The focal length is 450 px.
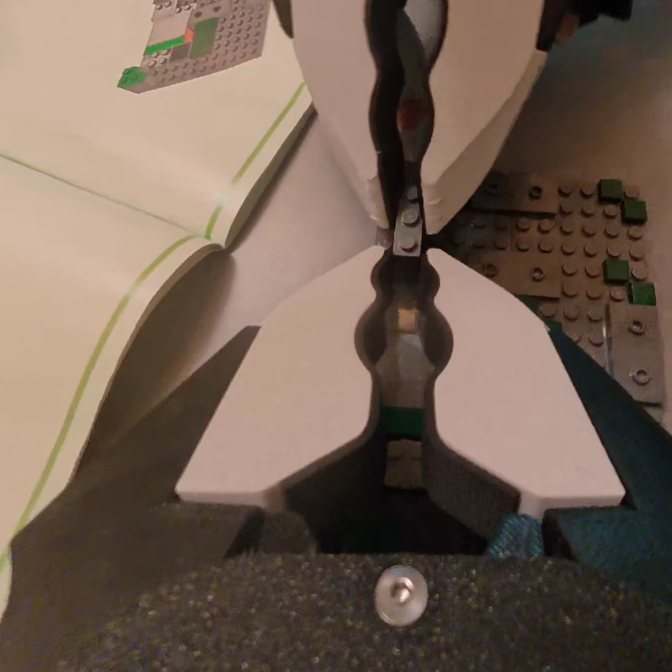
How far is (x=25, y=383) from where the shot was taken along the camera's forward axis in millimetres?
152

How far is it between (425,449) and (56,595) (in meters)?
0.051

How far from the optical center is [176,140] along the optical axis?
0.589ft

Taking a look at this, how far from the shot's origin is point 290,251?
16.6 cm

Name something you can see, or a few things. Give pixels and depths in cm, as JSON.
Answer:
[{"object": "open instruction booklet", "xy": [67, 194], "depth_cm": 17.0}, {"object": "grey baseplate", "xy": [576, 274], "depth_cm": 14.3}]

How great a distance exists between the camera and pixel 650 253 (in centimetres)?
14.3

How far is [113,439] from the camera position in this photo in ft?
0.524

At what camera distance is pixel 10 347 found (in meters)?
0.154

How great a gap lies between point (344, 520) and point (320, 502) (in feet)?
0.242

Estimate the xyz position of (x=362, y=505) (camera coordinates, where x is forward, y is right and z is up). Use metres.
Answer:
(0.140, 0.010, -0.049)

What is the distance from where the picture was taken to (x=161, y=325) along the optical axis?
16.7 centimetres

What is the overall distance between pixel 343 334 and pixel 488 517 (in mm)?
44

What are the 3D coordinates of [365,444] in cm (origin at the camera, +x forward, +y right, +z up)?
(7.3, 0.6, -1.7)

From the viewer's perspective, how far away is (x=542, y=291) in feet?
0.467
